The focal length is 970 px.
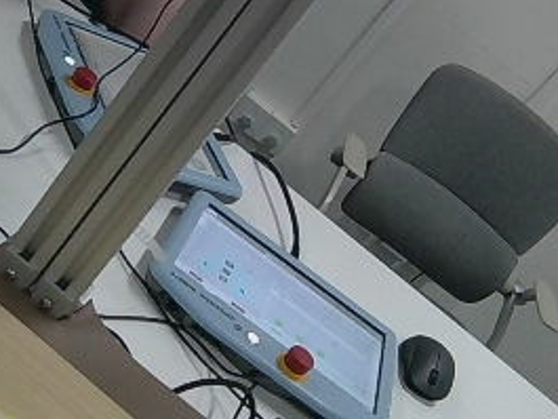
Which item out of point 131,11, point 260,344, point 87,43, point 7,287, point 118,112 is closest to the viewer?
point 118,112

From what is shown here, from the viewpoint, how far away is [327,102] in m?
2.594

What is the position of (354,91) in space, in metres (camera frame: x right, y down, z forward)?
(0.198, -0.309, 2.570)

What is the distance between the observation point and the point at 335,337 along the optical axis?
1.081 metres

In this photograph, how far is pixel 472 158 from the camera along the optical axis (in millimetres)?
2175

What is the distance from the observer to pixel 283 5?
566mm

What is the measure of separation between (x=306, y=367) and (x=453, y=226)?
4.168ft

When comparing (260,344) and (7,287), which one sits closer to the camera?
(7,287)

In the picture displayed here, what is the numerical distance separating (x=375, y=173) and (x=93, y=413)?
157.3 centimetres

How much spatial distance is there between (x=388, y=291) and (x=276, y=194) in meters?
0.200

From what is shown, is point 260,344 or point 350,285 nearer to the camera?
point 260,344

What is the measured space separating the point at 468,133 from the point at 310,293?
3.705ft

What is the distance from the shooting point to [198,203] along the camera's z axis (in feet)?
3.615

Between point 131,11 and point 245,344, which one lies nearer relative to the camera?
point 245,344

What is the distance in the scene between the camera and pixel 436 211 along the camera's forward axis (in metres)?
2.162

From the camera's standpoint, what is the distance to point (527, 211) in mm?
2203

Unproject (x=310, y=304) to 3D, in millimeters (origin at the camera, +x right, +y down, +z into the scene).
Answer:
(35, 107, 1103)

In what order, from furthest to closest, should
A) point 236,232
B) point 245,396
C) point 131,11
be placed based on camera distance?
point 131,11
point 236,232
point 245,396

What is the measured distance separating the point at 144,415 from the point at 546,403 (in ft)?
2.894

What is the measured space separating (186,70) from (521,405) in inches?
35.65

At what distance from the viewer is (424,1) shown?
8.049 ft

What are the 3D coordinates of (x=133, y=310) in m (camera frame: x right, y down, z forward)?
(-0.139, 0.097, 0.927)

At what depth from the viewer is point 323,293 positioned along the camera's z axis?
44.72 inches
